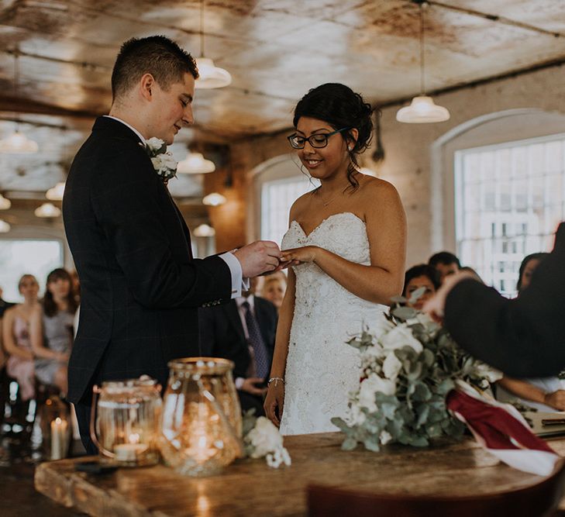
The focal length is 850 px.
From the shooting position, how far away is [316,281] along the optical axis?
3156 millimetres

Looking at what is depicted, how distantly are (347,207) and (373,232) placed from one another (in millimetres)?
167

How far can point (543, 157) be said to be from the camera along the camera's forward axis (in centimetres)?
910

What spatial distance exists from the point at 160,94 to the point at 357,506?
1.62m

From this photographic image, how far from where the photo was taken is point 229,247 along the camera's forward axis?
13.9 m

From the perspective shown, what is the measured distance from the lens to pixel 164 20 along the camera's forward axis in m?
7.41

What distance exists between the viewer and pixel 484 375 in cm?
203

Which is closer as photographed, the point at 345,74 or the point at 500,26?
the point at 500,26

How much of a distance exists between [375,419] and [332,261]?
1.13 m

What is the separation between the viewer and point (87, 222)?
7.66 feet

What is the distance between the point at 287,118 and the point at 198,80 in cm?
554

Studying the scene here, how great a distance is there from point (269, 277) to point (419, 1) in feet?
10.1

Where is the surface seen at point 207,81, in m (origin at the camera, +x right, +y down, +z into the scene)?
(-0.56, -1.31, 6.32)

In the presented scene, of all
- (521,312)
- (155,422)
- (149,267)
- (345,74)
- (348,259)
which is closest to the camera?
(521,312)

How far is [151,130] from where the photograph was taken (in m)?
2.55

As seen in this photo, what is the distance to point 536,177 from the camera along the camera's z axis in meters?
9.19

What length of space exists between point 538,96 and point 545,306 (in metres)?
7.79

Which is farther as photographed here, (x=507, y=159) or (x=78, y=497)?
(x=507, y=159)

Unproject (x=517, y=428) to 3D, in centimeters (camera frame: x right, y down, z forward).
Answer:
(48, 34, 173)

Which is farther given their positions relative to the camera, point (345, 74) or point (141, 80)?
point (345, 74)

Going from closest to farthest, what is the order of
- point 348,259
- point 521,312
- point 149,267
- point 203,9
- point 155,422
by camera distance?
point 521,312
point 155,422
point 149,267
point 348,259
point 203,9

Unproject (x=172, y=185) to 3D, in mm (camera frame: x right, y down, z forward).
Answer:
(-2524, -1671, 19531)

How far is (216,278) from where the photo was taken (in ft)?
7.75
